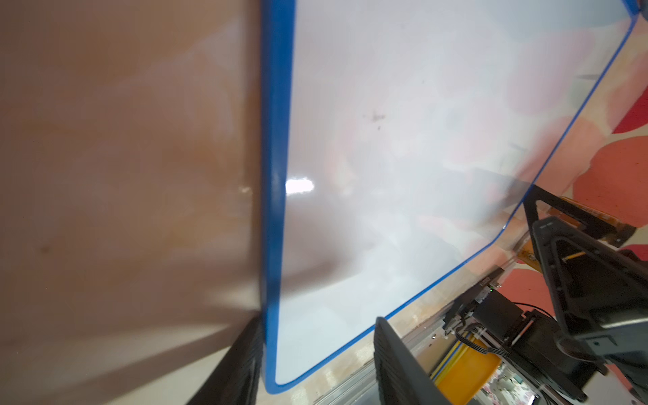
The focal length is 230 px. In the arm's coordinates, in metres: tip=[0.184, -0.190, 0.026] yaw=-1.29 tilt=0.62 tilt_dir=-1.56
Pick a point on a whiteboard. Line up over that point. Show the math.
Whiteboard: pixel (415, 95)
Going straight down, the gripper lands at: (303, 299)
Gap right in the picture: about 0.043 m
Gap up in the picture: about 0.079 m
Picture right, in the arm's axes = (cos(yaw), sin(yaw)) = (cos(-1.29), sin(-1.29)) = (0.277, -0.961)
Picture up, in the arm's axes = (-sin(yaw), cos(yaw)) = (0.961, 0.277)
Move = gap right * picture right + gap up * picture up = 0.043 * (0.277, -0.961) + 0.079 * (0.961, 0.277) = (0.088, -0.019) m
Goal = tip + move = (0.184, -0.190) + (0.088, -0.019) = (0.272, -0.209) m
Distance to move = sqrt(0.088^2 + (-0.019)^2) = 0.090 m
Lined up to begin with (within 0.02 m)? 0.090 >= 0.02, so no
